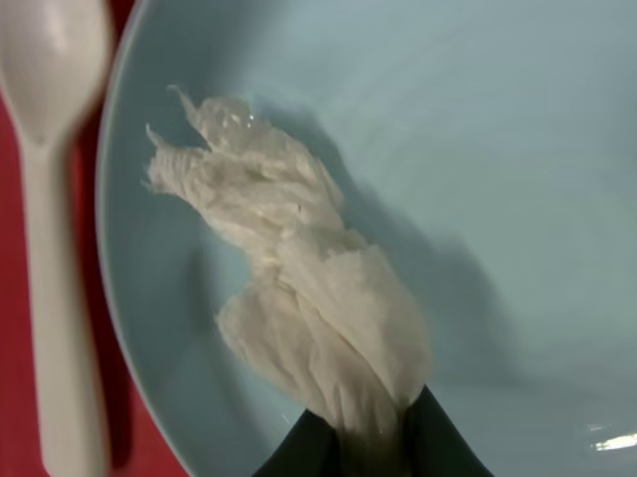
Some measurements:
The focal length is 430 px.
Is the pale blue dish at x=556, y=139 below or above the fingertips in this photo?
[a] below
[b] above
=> b
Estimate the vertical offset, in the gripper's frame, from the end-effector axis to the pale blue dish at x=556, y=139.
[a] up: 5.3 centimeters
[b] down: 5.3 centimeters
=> a
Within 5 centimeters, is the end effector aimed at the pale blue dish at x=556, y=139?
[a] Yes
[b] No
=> b
